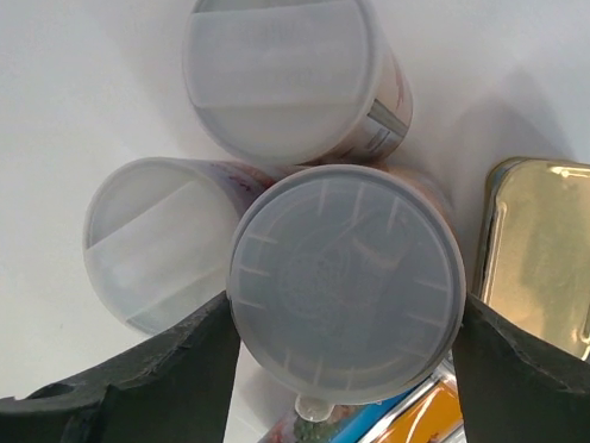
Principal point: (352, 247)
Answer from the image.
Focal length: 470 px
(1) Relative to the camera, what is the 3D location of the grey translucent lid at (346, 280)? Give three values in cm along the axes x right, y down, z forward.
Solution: -0.1, 0.9, 12.3
